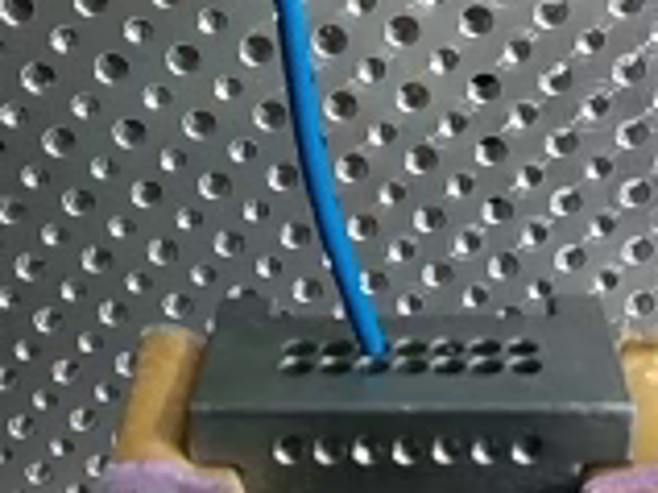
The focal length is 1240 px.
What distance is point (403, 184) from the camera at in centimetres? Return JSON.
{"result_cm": 35.8}
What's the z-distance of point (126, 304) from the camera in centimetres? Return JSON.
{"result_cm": 38.4}
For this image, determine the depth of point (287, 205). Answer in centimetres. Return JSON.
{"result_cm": 36.3}
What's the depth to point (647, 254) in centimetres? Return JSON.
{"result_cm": 36.9}
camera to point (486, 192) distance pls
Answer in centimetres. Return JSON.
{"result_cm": 35.8}
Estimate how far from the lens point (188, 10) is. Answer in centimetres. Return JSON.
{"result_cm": 33.1}
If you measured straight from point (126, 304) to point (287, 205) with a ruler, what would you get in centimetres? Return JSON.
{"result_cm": 6.2}
